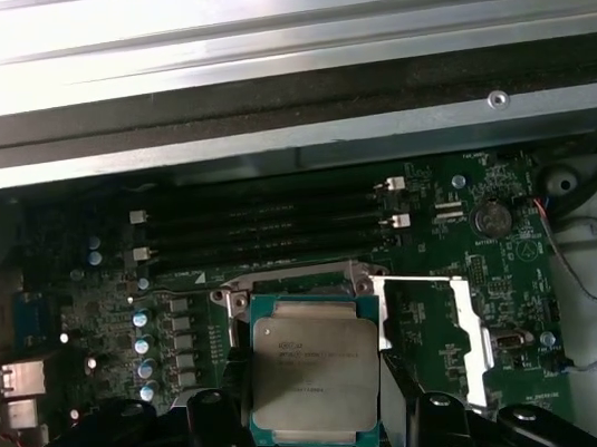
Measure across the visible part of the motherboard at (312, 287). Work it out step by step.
True span ≈ 30.6 cm
Opposite edges: (22, 291), (552, 285)
Span in the image = √((552 - 22)² + (291 - 285)²) = 530 px
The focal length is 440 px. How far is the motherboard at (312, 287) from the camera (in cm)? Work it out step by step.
Distance = focal length · true span / span in the image = 440 · 30.6 / 530 = 25.4 cm
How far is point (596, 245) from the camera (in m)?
0.265
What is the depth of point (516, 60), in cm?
10.8
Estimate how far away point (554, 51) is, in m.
0.107
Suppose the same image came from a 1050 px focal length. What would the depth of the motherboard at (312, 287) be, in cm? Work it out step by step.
Distance = focal length · true span / span in the image = 1050 · 30.6 / 530 = 60.6 cm
